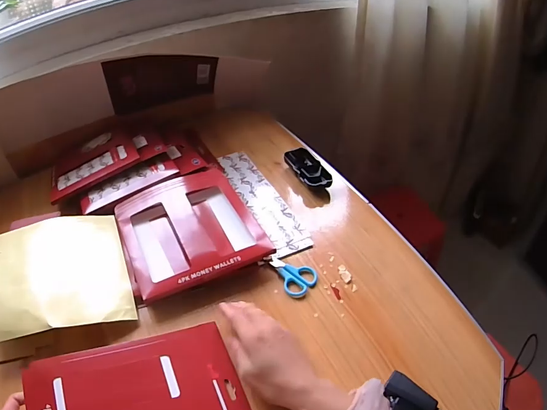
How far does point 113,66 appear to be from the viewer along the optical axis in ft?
2.28

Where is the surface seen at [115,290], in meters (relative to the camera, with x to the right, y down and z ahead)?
(-0.215, 0.118, 0.479)

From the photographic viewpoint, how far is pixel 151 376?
393 millimetres

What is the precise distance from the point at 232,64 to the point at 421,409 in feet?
2.43

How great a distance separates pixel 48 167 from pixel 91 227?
28.8 cm

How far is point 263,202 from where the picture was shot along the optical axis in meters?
0.65

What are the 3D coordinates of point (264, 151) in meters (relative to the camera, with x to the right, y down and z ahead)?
(-0.017, -0.110, 0.781)

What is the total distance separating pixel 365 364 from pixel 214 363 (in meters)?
0.19

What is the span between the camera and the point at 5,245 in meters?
0.49

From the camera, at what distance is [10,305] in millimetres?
405

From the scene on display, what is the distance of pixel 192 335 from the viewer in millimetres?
450

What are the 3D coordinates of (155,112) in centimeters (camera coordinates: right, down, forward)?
(-26.0, -21.5, 81.6)

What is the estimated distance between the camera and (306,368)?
1.231 ft

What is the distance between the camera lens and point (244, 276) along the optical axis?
1.760 feet

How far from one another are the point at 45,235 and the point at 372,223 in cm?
53.9

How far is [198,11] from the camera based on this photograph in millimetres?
806
